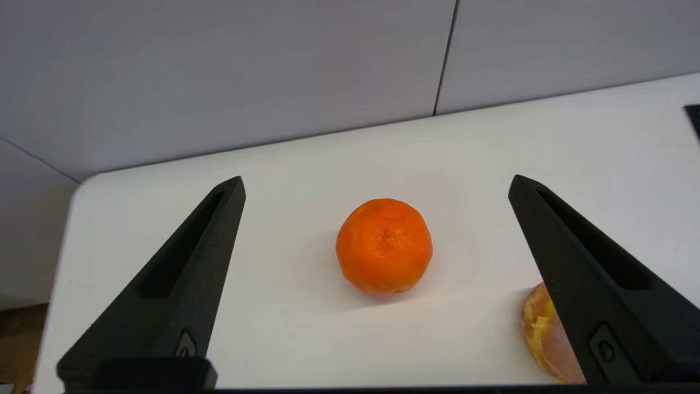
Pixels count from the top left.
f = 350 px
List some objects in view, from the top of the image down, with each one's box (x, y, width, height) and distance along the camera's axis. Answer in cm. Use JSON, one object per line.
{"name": "black object", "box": [58, 176, 642, 218], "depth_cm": 6.9}
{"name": "orange fruit", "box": [336, 199, 97, 95], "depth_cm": 25.3}
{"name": "round yellow-brown object", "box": [521, 283, 65, 101], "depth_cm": 24.9}

